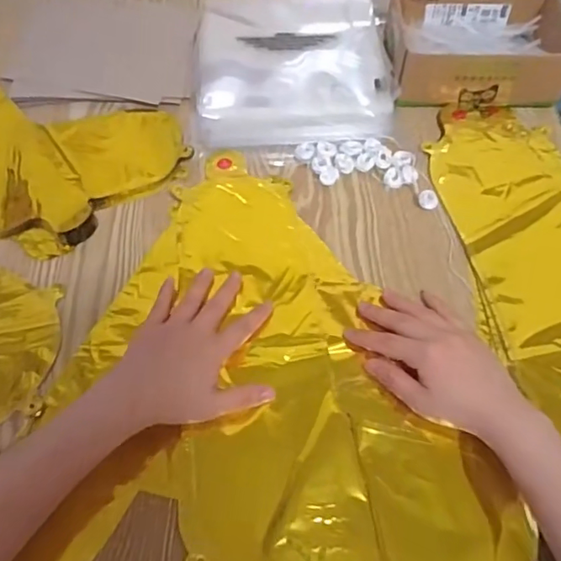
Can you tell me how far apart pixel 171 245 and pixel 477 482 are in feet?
1.072

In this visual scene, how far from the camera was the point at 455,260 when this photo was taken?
51.7cm

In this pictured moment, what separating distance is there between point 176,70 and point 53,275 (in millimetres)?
285

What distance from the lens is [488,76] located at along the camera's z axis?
0.582m

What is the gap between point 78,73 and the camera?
2.084 feet

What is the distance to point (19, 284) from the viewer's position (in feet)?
1.625

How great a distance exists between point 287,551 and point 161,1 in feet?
2.138

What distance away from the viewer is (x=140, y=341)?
440 millimetres

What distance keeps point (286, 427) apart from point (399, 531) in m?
0.111

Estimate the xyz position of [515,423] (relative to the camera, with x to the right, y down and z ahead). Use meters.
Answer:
(0.169, 0.103, 0.394)

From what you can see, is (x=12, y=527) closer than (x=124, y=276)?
Yes

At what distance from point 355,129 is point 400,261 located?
6.40 inches

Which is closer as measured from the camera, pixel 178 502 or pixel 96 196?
pixel 178 502

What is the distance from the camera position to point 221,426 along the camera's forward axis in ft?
1.415

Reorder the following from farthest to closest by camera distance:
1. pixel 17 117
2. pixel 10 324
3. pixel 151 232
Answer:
pixel 17 117 > pixel 151 232 > pixel 10 324

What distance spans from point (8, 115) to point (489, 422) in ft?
1.848

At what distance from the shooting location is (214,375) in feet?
1.427

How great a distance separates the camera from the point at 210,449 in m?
0.422

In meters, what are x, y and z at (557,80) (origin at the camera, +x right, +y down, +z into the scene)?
(0.294, -0.212, 0.580)

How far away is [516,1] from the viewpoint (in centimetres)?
63.4

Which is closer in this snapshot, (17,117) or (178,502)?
(178,502)

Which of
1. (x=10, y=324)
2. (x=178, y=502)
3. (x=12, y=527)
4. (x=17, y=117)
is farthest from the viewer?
(x=17, y=117)

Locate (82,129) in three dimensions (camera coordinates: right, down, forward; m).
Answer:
(-0.216, -0.165, 0.586)
